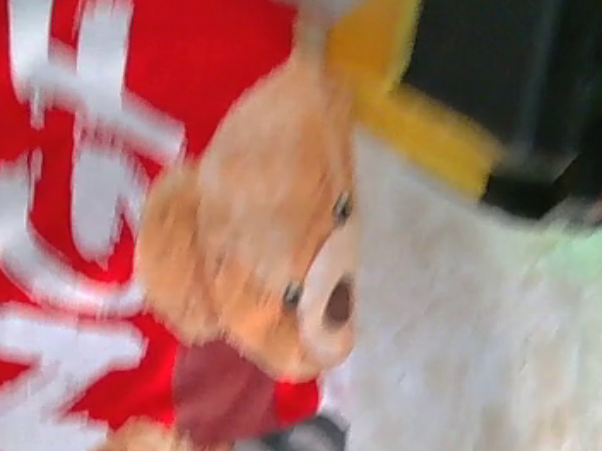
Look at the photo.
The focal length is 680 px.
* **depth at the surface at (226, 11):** 8.0 in
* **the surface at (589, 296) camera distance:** 18.6 in
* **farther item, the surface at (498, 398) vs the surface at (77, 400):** the surface at (498, 398)
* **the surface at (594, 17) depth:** 7.3 in
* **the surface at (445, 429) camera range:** 13.2 in
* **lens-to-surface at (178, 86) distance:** 7.7 in
